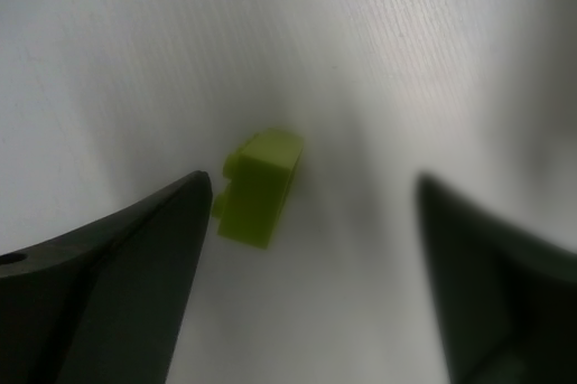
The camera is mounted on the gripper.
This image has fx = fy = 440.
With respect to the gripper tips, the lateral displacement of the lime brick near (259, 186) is 0.019 meters left.
